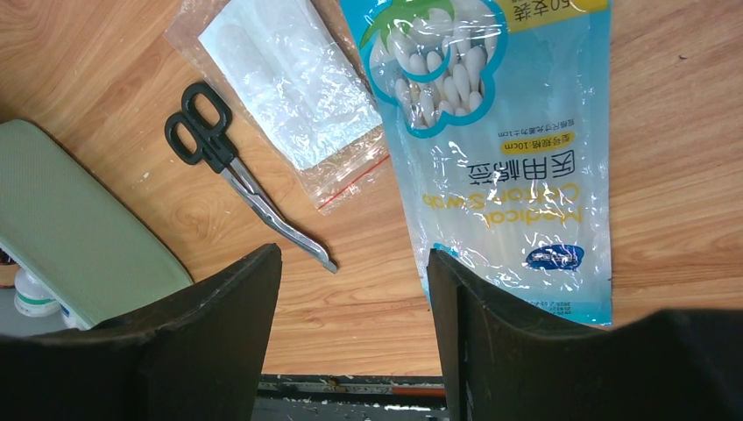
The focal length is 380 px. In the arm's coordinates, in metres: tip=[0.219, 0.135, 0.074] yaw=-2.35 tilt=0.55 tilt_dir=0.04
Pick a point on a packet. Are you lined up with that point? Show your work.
Packet: at (488, 67)
Going straight down, the gripper lands at: (397, 198)
Gap right in the image ~ 0.036 m
Gap up in the image ~ 0.065 m
Image right, in the arm's axes = (cos(yaw), sin(yaw)) = (cos(-2.35), sin(-2.35)) = (-0.703, -0.711)
Image up, in the arm's axes = (-sin(yaw), cos(yaw)) = (0.711, -0.703)
Move = gap right * image right + gap up * image up = 0.036 * (-0.703, -0.711) + 0.065 * (0.711, -0.703) = (0.021, -0.071) m
Goal = tip + move = (0.219, 0.135) + (0.021, -0.071) = (0.240, 0.064) m
Length of the move = sqrt(0.021**2 + (-0.071)**2) = 0.074 m
Lined up (within 0.02 m)? 0.074 >= 0.02, so no
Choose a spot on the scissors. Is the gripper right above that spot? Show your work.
Scissors: at (215, 151)
Going straight down, the gripper lands at: (397, 198)
Gap right in the image ~ -0.126 m
Gap up in the image ~ 0.005 m
Image right, in the arm's axes = (cos(yaw), sin(yaw)) = (cos(-2.35), sin(-2.35)) = (-0.703, -0.711)
Image up, in the arm's axes = (-sin(yaw), cos(yaw)) = (0.711, -0.703)
Move = gap right * image right + gap up * image up = -0.126 * (-0.703, -0.711) + 0.005 * (0.711, -0.703) = (0.092, 0.086) m
Goal = tip + move = (0.219, 0.135) + (0.092, 0.086) = (0.311, 0.221) m
Length of the move = sqrt(0.092**2 + 0.086**2) = 0.126 m
Lined up (within 0.02 m)? 0.126 >= 0.02, so no
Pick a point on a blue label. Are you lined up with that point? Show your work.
Blue label: at (561, 256)
Going straight down, the gripper lands at: (397, 198)
Gap right in the image ~ 0.078 m
Gap up in the image ~ -0.015 m
Image right, in the arm's axes = (cos(yaw), sin(yaw)) = (cos(-2.35), sin(-2.35)) = (-0.703, -0.711)
Image up, in the arm's axes = (-sin(yaw), cos(yaw)) = (0.711, -0.703)
Move = gap right * image right + gap up * image up = 0.078 * (-0.703, -0.711) + (-0.015) * (0.711, -0.703) = (-0.065, -0.045) m
Goal = tip + move = (0.219, 0.135) + (-0.065, -0.045) = (0.154, 0.090) m
Length of the move = sqrt((-0.065)**2 + (-0.045)**2) = 0.079 m
Lined up (within 0.02 m)? 0.079 >= 0.02, so no
